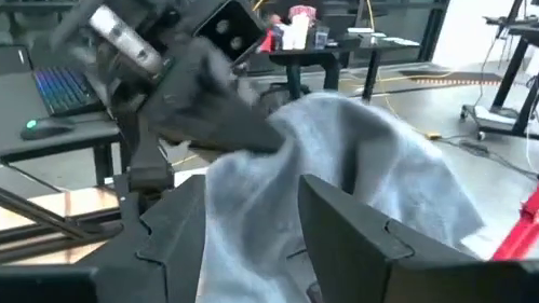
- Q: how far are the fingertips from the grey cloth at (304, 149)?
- The gap is 77 millimeters.
